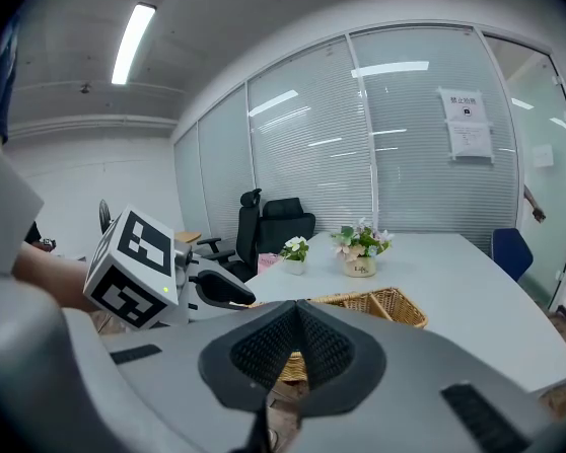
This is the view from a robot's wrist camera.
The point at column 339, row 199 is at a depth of 43.0 in.
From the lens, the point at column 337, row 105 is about 36.6 in away.
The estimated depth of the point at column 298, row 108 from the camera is 43.2 in.
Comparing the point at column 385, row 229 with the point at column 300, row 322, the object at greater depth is the point at column 385, row 229.
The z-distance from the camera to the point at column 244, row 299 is 8.5 in.
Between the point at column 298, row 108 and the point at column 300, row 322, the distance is 57.6 in.
